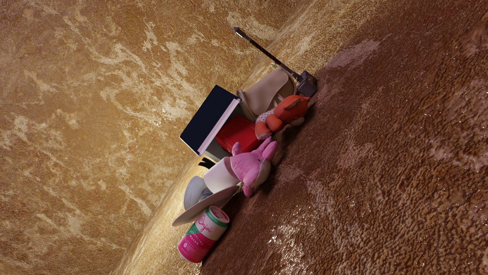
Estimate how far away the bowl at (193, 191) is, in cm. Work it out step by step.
Edge pixels: (203, 178), (184, 208)
Real size parallel to the image plane ≈ 14.1 cm
Apparent size = √((203 - 184)² + (208 - 178)²) = 36 px
Focal length ≈ 350 px
Distance from the camera = focal length × real size / apparent size = 350 × 14.1 / 36 = 137.1 cm
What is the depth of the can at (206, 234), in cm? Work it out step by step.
Edge pixels: (222, 210), (183, 259)
Real size parallel to the image plane ≈ 18.6 cm
Apparent size = √((222 - 183)² + (259 - 210)²) = 63 px
Distance from the camera = focal length × real size / apparent size = 350 × 18.6 / 63 = 103.3 cm
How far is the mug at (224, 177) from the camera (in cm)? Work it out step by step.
Edge pixels: (205, 183), (232, 170)
Real size parallel to the image plane ≈ 9.8 cm
Apparent size = √((232 - 205)² + (183 - 170)²) = 30 px
Distance from the camera = focal length × real size / apparent size = 350 × 9.8 / 30 = 114.3 cm
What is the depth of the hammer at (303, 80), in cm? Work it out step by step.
Edge pixels: (233, 28), (317, 90)
Real size parallel to the image plane ≈ 33.2 cm
Apparent size = √((317 - 233)² + (90 - 28)²) = 104 px
Distance from the camera = focal length × real size / apparent size = 350 × 33.2 / 104 = 111.7 cm
